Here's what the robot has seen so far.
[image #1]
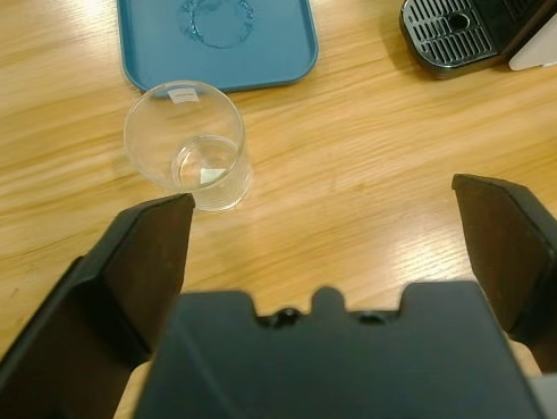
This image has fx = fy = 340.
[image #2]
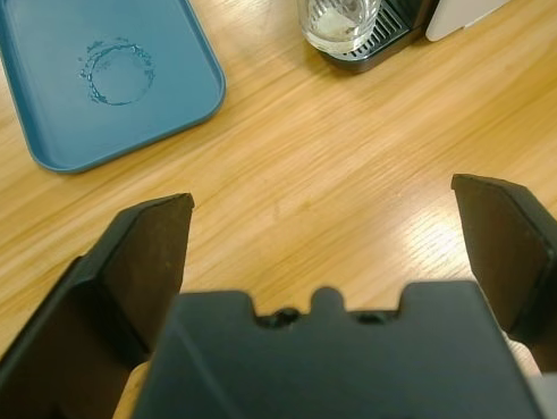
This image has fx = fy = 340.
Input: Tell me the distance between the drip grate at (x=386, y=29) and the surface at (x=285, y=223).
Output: Around 18.7cm
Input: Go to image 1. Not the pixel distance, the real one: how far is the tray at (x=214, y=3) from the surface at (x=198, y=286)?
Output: Around 26.0cm
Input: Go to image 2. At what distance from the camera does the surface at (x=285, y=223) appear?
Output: Around 28.1cm
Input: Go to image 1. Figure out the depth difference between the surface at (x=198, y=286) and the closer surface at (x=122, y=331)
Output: Around 19.4cm
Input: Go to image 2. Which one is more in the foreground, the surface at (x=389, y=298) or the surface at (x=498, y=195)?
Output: The surface at (x=498, y=195)
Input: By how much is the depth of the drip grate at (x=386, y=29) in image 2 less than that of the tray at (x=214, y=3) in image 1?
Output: 4.6cm
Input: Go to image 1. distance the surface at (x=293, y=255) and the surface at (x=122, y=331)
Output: Around 20.4cm
